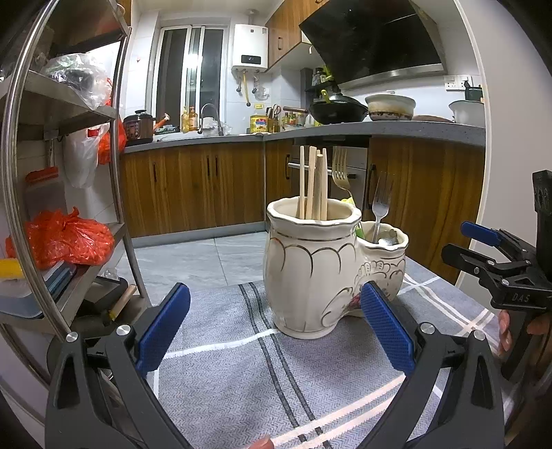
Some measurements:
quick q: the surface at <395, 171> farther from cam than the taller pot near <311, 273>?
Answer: Yes
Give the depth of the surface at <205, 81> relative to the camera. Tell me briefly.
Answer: Roughly 175.3 centimeters.
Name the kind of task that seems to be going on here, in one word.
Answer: Manipulation
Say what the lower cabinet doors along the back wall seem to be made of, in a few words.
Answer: Brown wood
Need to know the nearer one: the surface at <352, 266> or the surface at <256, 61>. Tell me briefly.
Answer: Going with the surface at <352, 266>.
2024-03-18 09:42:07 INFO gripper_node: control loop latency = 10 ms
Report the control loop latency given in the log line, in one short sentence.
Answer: The control loop latency is 10 ms.
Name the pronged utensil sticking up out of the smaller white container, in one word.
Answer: Fork
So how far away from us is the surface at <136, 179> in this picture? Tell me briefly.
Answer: 127.2 centimeters from the camera.
